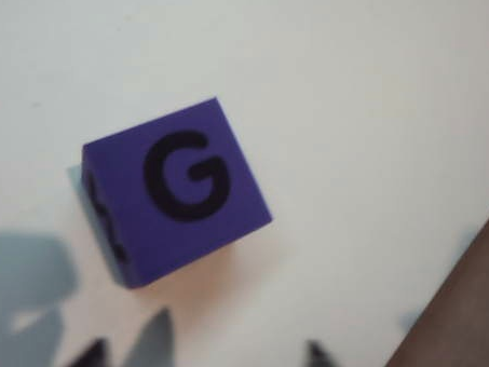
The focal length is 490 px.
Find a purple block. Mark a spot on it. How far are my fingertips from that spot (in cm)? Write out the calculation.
Where the fingertips would meet: pixel (205, 358), depth ~ 9.5 cm
Purple block: pixel (171, 185), depth ~ 16.6 cm
Forward = object depth - fingertip depth = 16.6 - 9.5 = 7.1 cm
Right of the fingertips ~ -1.9 cm
Down from the fingertips ~ -3.0 cm
Total distance = sqrt(forward**2 + right**2 + down**2) = sqrt(7.1**2 + (-1.9)**2 + (-3.0)**2) = 7.9 cm
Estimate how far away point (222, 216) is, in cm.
16.9
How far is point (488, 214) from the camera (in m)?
0.271
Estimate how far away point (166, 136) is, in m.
0.170
